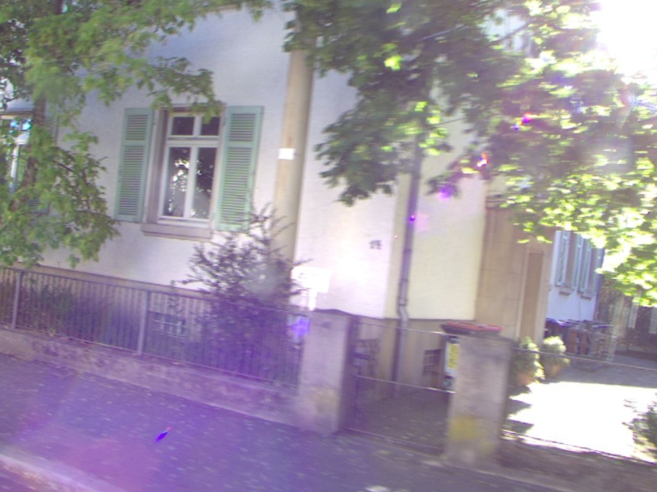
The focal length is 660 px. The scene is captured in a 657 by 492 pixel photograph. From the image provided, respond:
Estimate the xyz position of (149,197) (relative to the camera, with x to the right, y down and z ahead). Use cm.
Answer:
(-279, -72, 1043)

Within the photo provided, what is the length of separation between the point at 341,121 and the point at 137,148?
5989mm

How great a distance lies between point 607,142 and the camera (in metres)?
4.47

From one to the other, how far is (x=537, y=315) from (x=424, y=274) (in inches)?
181

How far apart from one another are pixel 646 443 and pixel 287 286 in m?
3.57

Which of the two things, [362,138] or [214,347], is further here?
[214,347]

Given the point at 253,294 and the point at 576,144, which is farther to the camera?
the point at 253,294

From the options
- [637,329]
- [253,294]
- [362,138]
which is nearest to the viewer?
[362,138]

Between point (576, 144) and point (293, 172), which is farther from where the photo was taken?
point (293, 172)

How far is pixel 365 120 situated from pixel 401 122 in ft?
1.28

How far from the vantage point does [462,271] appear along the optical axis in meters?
10.6

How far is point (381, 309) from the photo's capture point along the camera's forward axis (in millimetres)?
8258

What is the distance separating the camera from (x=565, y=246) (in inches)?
664

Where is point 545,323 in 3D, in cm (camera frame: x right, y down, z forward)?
(450, 156, 1356)

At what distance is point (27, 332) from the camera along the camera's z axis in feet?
28.0

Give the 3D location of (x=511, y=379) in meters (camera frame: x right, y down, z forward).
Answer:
(1.57, 1.10, 5.56)

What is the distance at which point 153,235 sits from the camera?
33.6 ft

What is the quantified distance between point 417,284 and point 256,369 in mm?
3046

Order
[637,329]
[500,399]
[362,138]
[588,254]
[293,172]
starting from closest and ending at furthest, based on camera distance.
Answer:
[362,138] → [500,399] → [293,172] → [588,254] → [637,329]

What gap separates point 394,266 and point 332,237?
920 mm

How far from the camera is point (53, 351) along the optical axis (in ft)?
26.2

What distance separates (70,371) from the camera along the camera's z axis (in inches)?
302

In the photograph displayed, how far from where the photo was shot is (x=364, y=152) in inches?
195
